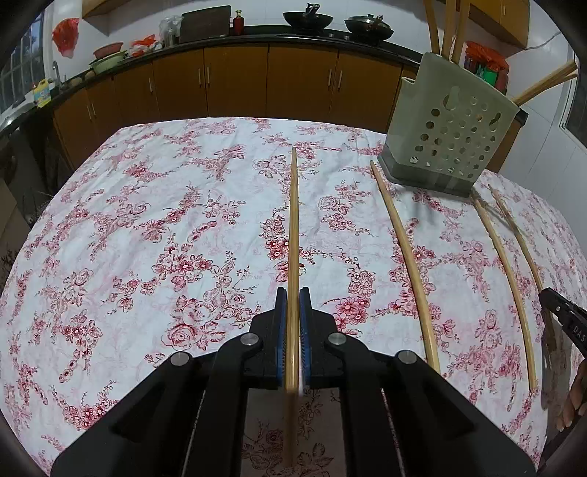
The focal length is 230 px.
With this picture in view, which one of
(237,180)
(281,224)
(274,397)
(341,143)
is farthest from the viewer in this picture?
(341,143)

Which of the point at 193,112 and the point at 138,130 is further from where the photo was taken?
the point at 193,112

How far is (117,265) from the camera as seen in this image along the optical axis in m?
0.133

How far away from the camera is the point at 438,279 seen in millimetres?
149

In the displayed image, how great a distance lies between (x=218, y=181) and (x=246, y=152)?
0.185ft

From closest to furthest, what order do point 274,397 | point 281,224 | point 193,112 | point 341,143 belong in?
point 274,397 < point 281,224 < point 341,143 < point 193,112

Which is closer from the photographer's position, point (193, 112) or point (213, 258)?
point (213, 258)

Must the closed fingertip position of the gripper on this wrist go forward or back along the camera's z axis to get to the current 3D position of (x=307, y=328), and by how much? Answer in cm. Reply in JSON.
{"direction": "back", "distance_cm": 4.4}

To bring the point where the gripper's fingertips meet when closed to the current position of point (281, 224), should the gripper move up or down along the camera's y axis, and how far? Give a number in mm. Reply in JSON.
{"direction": "up", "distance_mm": 46}

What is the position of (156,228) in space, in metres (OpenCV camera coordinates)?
(-0.110, -0.008, 0.158)

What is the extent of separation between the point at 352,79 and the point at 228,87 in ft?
2.394

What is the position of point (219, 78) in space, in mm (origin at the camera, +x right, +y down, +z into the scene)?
(-438, -948, 1050)

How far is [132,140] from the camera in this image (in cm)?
25.9

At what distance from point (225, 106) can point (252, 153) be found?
126.8 centimetres

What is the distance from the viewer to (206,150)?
235 mm

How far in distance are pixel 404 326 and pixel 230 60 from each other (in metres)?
1.426

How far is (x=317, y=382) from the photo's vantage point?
2.48 inches

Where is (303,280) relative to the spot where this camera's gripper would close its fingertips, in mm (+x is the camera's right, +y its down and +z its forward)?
(7, -8, 12)

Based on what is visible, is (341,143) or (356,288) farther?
(341,143)

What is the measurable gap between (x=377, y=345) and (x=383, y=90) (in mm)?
1411

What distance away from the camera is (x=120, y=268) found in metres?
0.132

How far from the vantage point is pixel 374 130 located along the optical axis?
127.1 centimetres

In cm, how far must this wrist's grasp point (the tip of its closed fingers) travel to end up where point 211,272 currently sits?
5.6

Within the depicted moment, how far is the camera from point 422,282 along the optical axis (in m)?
0.147

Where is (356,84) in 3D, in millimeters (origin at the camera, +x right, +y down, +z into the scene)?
(369, -887, 1052)

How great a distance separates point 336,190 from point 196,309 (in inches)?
6.05

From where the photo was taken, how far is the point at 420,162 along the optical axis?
0.202 meters
